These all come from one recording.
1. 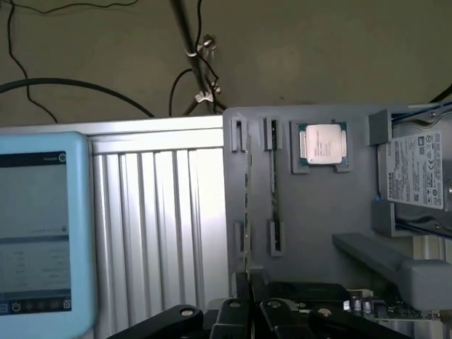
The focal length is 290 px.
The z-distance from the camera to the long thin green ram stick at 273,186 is 30.9cm.
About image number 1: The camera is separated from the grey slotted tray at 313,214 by 31.6cm.
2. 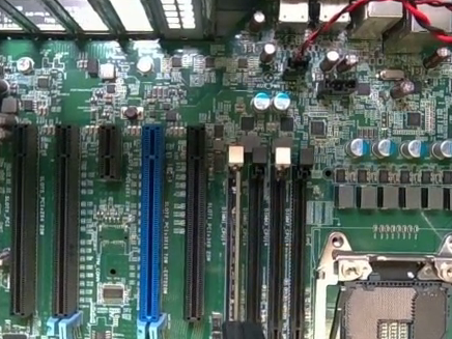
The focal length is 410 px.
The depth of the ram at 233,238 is 19.4cm.
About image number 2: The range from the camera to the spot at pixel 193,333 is 19.3cm.
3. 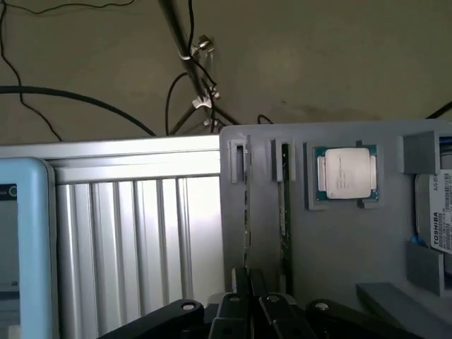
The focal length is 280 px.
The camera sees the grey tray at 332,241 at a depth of 24.4cm.
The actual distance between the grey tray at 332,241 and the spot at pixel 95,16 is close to 127.3cm.
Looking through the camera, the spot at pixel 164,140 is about 25.3cm away.
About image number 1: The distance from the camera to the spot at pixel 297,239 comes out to 31.6cm.
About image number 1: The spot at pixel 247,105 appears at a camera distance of 118.2cm.
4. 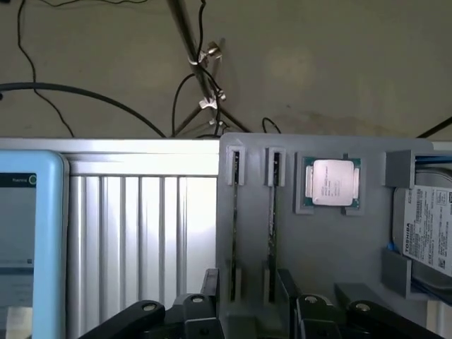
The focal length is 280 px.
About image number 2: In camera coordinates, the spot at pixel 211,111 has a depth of 19.7cm.
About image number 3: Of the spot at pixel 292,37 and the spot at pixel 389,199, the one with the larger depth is the spot at pixel 292,37.
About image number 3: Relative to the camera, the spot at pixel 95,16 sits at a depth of 111.3cm.
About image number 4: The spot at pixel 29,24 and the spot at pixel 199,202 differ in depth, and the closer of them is the spot at pixel 199,202.
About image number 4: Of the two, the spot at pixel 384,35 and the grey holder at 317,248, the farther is the spot at pixel 384,35.
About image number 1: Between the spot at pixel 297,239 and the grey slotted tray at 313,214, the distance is 3.3cm.
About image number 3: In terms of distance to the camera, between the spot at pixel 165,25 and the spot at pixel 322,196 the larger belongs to the spot at pixel 165,25.
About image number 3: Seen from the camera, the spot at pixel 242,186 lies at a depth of 24.3cm.
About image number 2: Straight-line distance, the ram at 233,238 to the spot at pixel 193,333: 5.0cm.
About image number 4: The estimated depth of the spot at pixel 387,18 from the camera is 113.0cm.
